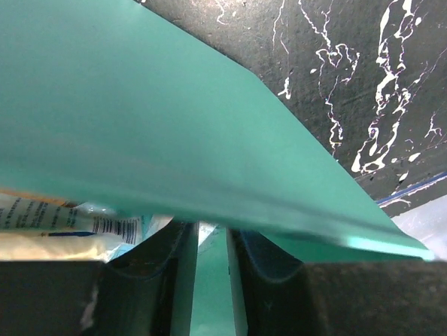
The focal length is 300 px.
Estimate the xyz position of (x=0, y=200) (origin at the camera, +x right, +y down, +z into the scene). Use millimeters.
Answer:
(-104, 15, 132)

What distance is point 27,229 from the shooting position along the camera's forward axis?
0.427 ft

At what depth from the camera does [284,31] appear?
0.159 metres

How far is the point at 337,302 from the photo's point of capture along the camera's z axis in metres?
0.030

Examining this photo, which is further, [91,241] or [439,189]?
[439,189]

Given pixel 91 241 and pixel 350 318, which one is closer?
pixel 350 318

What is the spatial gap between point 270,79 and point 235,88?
0.070 metres

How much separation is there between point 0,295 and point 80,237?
0.391ft

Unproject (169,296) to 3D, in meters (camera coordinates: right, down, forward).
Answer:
(-0.011, 0.027, 0.062)

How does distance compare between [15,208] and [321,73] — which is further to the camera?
[321,73]

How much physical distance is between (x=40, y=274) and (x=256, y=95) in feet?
0.360

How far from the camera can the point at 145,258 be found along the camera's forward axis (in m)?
0.077

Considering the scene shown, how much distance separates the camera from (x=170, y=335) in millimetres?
68

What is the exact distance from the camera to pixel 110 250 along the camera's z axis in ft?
0.475

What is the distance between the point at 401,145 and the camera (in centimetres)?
27.7

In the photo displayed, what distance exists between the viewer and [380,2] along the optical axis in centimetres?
16.7

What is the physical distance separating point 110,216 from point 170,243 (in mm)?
81
